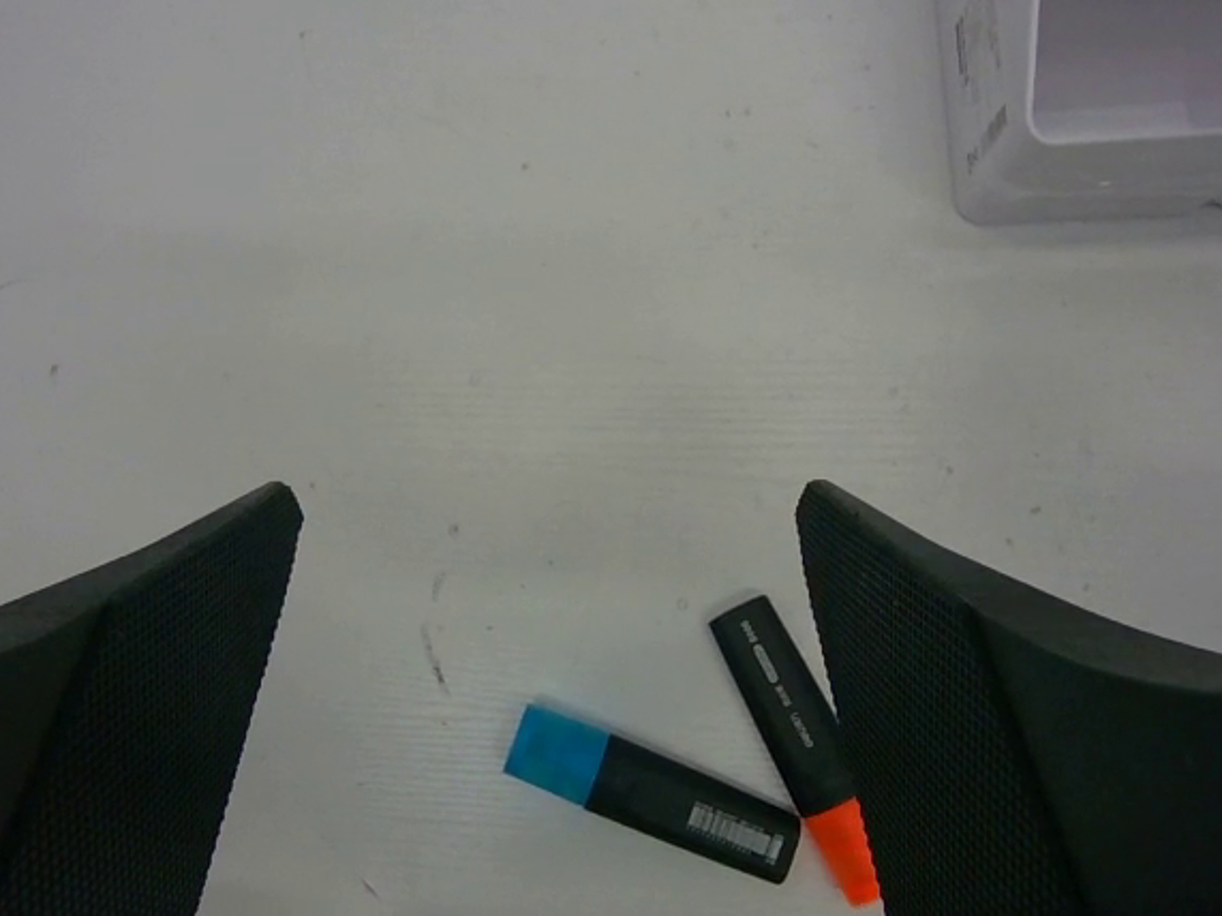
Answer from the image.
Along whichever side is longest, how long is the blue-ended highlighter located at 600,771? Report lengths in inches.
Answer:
It's about 4.1 in long.
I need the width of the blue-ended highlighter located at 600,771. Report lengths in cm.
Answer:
That'd be about 2.5 cm.
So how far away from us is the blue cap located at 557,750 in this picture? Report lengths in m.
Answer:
Estimated at 0.294 m.
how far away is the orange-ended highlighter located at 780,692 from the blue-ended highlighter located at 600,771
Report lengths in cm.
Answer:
About 6.9 cm, straight-line.
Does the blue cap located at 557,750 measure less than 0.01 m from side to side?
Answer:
No.
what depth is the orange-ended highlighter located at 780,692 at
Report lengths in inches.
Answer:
Roughly 11.4 in from the viewpoint.
